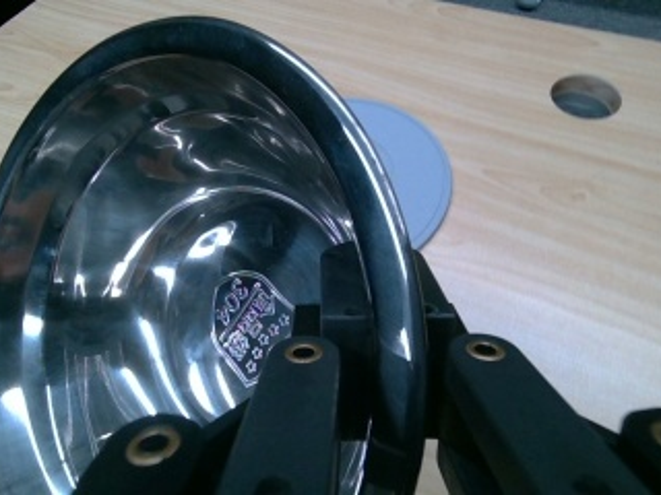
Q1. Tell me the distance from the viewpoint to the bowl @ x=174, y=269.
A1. 175mm.

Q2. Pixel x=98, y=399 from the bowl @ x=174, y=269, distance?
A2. 55mm.

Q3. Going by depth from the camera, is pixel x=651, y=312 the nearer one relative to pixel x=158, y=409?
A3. No.

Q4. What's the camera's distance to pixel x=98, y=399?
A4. 167mm.

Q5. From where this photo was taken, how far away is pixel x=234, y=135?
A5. 143mm.

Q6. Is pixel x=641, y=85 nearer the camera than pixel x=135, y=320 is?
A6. No.

